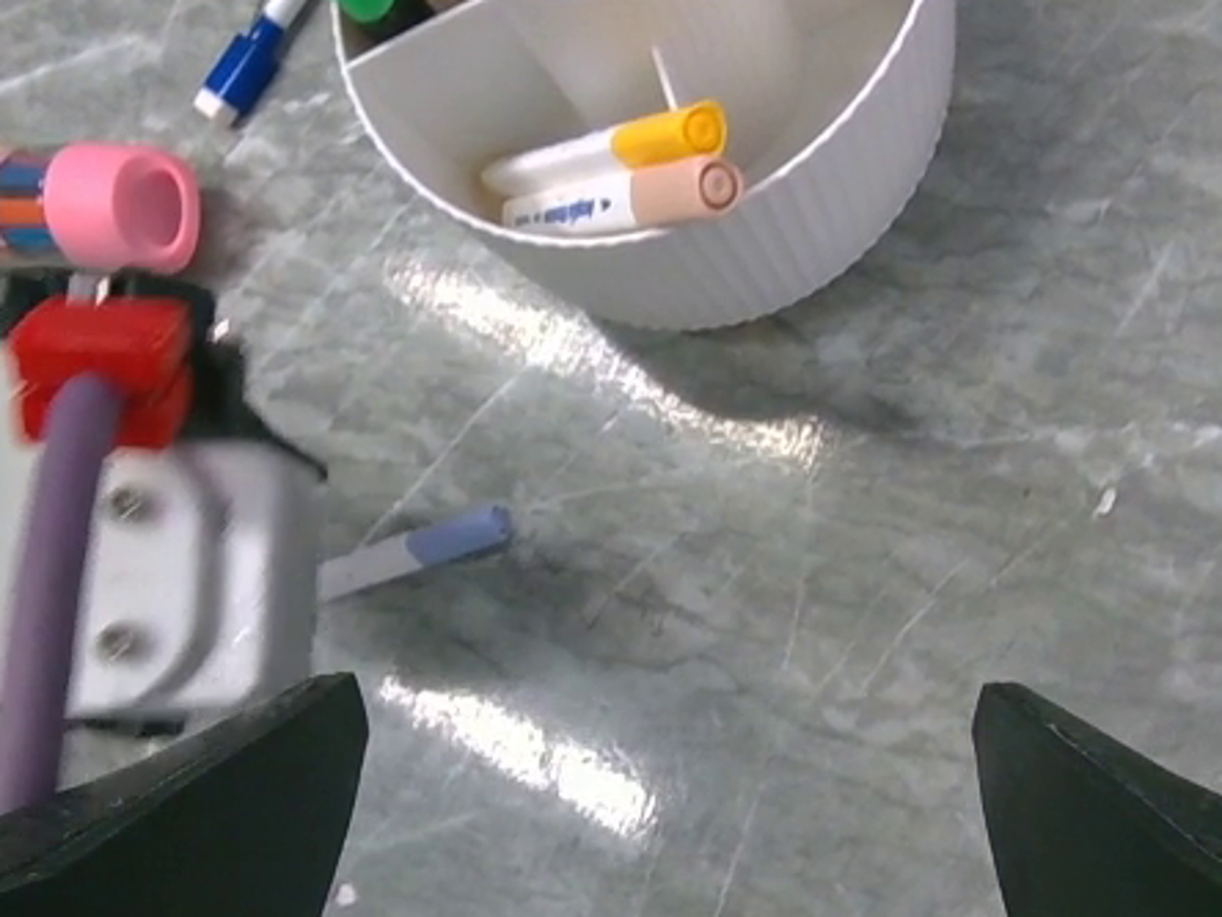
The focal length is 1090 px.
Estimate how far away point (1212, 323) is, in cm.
29.4
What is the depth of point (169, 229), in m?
0.362
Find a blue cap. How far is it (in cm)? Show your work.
Location: (249, 64)
Endpoints: (214, 117), (275, 25)
Apparent size = √((275 - 214)² + (117 - 25)²) = 110 px
Real size ≈ 3.9 cm
Depth = focal length · real size / apparent size = 1090 · 3.9 / 110 = 38.6 cm
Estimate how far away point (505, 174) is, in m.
0.290
